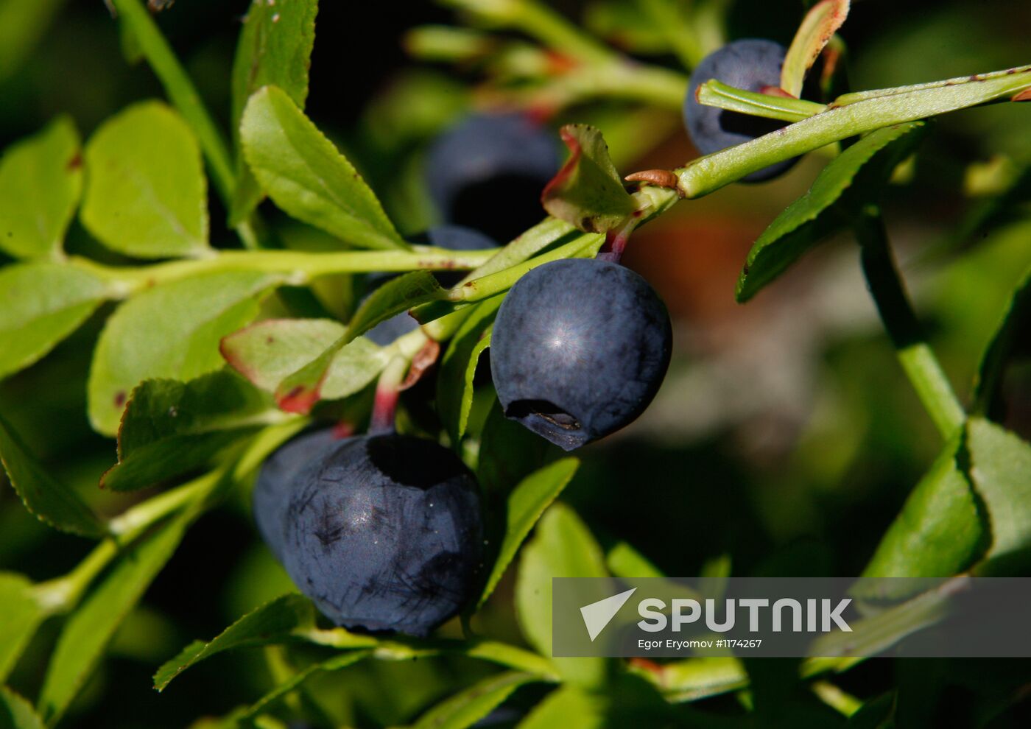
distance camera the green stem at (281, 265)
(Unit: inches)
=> 2.9
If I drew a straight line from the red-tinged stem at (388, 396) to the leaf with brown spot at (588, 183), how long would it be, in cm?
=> 1.5
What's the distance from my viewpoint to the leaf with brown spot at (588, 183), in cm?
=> 5.9
